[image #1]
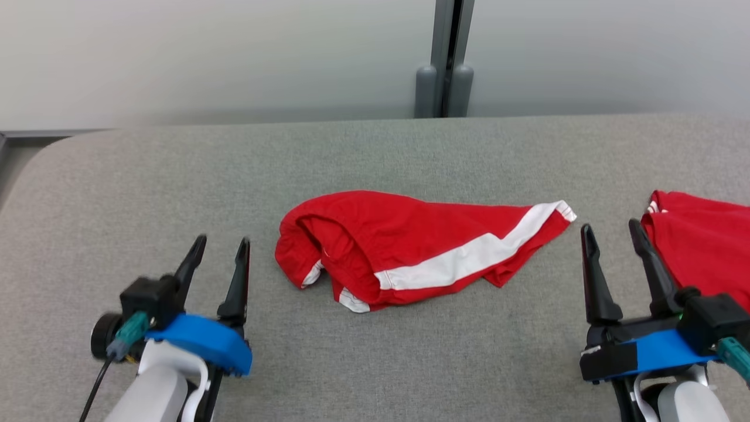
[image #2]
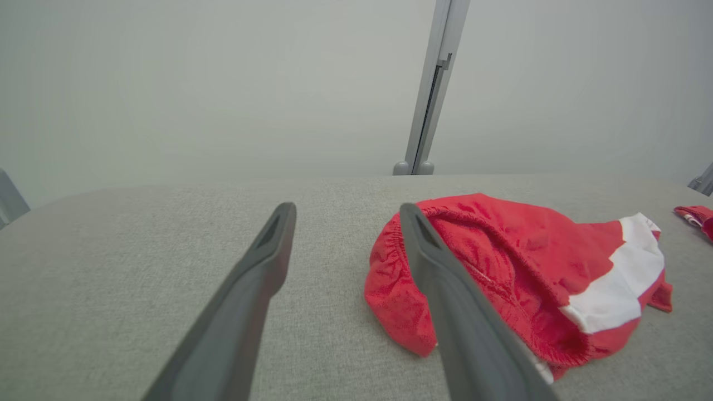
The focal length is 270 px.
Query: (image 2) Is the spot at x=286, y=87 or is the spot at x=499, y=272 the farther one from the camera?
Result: spot at x=286, y=87
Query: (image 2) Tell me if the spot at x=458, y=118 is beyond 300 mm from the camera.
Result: yes
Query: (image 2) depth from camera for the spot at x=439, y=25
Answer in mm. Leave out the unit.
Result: 546
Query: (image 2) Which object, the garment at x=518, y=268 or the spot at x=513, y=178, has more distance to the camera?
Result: spot at x=513, y=178
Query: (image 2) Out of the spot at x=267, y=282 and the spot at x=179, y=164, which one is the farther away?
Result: spot at x=179, y=164
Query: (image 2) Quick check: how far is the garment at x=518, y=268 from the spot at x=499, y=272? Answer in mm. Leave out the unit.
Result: 24
